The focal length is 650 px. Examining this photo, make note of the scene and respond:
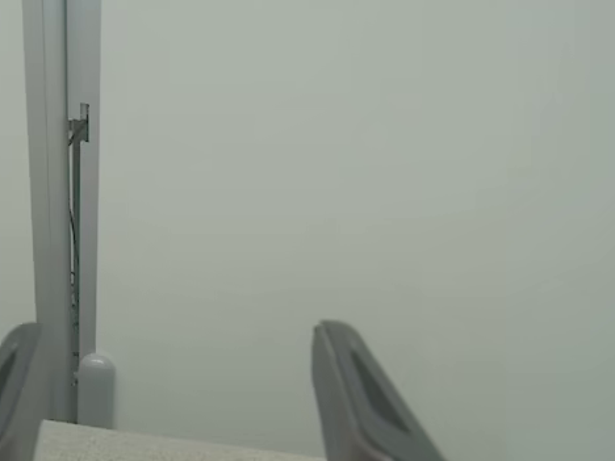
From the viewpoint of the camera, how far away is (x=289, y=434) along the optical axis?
2.208 ft

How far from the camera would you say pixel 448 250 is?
2.022 ft

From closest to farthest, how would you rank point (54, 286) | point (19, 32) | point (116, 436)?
point (116, 436) → point (19, 32) → point (54, 286)

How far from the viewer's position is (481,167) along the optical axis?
1.955 ft

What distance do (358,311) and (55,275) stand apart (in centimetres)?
29.9

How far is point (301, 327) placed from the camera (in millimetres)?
635

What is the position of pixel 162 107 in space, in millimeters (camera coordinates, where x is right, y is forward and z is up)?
(-130, 573, 110)

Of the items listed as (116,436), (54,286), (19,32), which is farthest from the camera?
(54,286)

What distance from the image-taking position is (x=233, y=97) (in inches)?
22.56

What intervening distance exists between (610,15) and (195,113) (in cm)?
33.1

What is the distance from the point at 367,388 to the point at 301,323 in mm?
547

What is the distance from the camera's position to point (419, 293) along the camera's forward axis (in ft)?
2.06

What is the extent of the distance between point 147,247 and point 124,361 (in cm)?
13.1

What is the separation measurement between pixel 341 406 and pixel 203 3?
518mm

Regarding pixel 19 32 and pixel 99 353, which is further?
pixel 99 353

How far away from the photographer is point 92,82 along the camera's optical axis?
22.24 inches

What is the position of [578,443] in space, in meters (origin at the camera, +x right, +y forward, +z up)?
(0.257, 0.678, -0.208)

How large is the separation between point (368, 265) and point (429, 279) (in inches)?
2.17

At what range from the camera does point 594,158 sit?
23.46 inches

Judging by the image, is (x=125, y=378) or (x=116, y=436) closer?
(x=116, y=436)

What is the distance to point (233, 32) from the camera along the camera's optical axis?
558mm

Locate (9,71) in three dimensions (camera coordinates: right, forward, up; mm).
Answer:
(-267, 556, 145)
